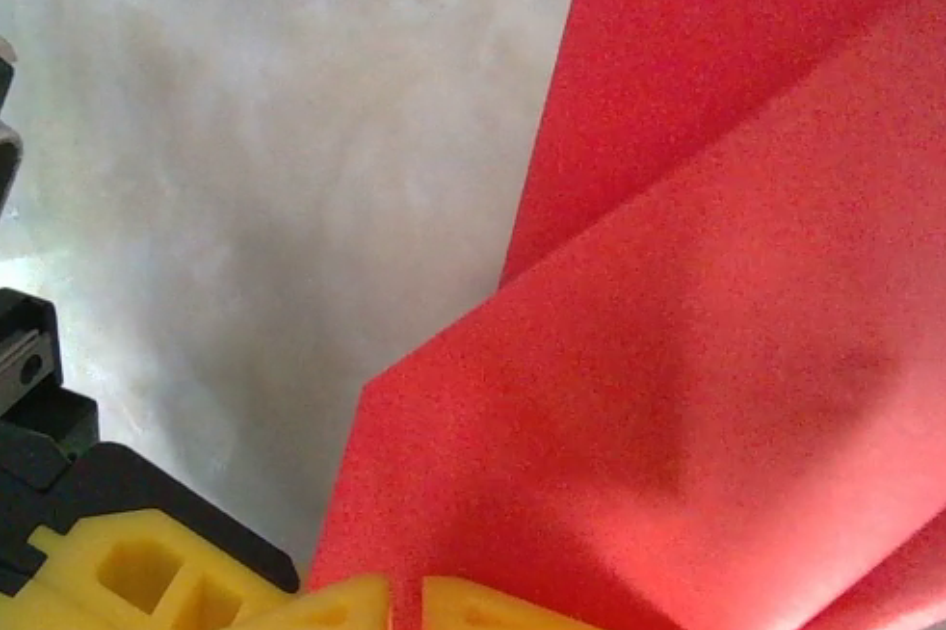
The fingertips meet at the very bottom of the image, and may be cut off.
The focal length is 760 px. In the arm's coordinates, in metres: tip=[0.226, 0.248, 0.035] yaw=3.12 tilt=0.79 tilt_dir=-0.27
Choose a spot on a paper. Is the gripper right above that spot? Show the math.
Paper: at (713, 378)
Where the gripper would land: (530, 535)
Error right in the picture: about 0.029 m
Error up in the picture: about 0.035 m
Picture right, in the arm's axes = (cos(yaw), sin(yaw)) = (cos(3.12), sin(3.12)) = (-1.000, 0.022)
Picture up, in the arm's axes = (-sin(yaw), cos(yaw)) = (-0.022, -1.000)
Move = error right * picture right + error up * picture up = 0.029 * (-1.000, 0.022) + 0.035 * (-0.022, -1.000) = (-0.030, -0.034) m
Goal = tip + move = (0.226, 0.248) + (-0.030, -0.034) = (0.196, 0.214) m
Distance to move = sqrt((-0.030)^2 + (-0.034)^2) = 0.045 m
Lined up (within 0.02 m)? 0.045 >= 0.02, so no
